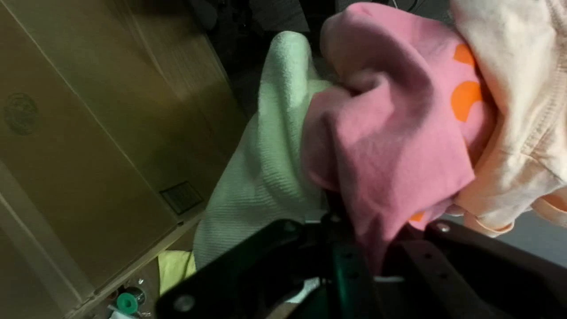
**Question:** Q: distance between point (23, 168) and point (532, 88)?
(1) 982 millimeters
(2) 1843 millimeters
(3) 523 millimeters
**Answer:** (3)

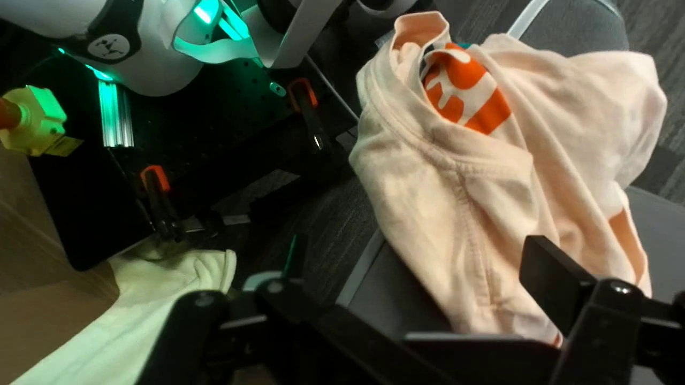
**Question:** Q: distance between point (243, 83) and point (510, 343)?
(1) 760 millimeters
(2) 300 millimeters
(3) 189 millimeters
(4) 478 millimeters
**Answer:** (4)

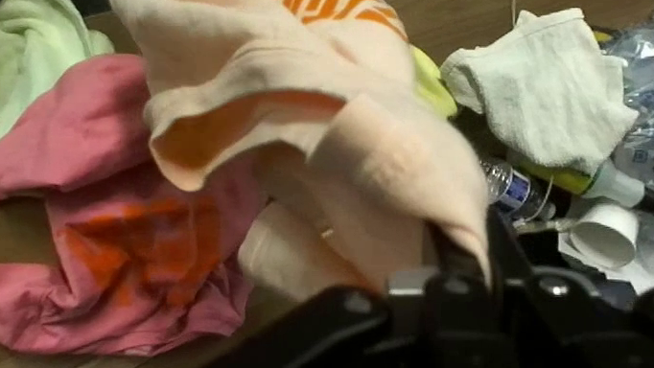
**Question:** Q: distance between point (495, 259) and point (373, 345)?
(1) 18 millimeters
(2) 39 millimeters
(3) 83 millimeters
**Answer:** (2)

